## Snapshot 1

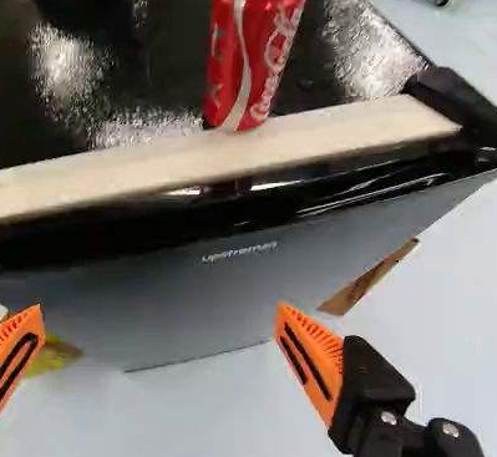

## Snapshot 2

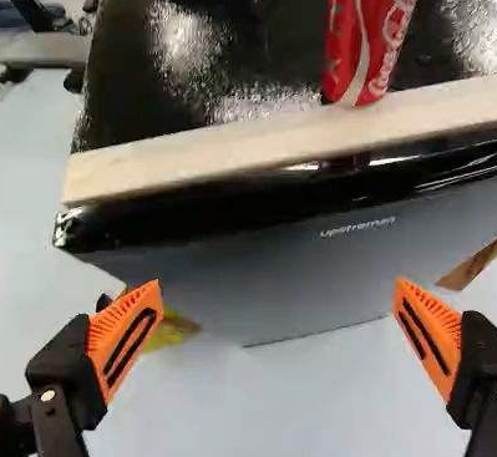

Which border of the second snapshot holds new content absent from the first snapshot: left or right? Left.
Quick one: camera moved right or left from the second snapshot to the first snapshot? Right.
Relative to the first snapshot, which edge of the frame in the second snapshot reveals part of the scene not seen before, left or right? Left.
